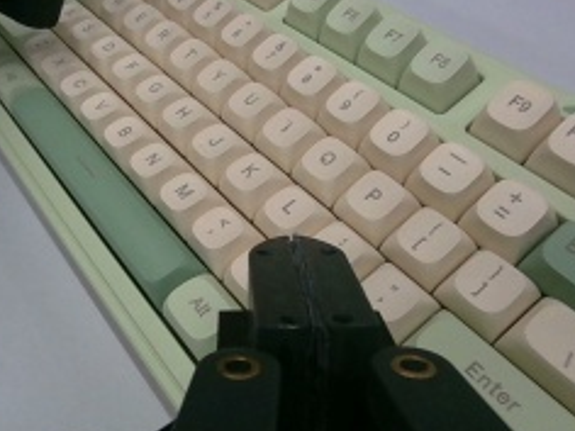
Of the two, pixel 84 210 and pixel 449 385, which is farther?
pixel 84 210

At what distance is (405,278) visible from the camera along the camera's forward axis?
5.31 inches

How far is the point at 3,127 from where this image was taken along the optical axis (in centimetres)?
20.2

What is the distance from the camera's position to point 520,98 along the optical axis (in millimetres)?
153

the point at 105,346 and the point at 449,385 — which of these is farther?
the point at 105,346

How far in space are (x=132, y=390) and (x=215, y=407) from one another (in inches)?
4.25

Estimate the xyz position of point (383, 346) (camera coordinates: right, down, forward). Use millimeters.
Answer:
(13, 19, 76)

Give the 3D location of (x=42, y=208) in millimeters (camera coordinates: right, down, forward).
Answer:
(-85, -3, 178)

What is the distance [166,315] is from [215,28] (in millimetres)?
116

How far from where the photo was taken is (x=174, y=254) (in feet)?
0.494

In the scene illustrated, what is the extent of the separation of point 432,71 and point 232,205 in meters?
0.073

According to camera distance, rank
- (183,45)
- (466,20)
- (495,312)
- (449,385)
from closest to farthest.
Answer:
(449,385), (495,312), (183,45), (466,20)

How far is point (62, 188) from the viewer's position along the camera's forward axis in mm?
179

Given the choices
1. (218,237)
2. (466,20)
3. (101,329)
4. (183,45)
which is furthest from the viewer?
(466,20)

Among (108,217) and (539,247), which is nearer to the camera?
(539,247)

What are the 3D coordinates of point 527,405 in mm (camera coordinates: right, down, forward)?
(50, 40, 113)

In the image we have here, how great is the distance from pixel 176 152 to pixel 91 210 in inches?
1.39

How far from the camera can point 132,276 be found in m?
0.156

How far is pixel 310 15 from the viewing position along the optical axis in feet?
0.634

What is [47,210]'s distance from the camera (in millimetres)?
176

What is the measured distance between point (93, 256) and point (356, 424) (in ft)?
0.364

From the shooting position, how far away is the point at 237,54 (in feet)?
0.639

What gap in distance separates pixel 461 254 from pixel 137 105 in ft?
0.406
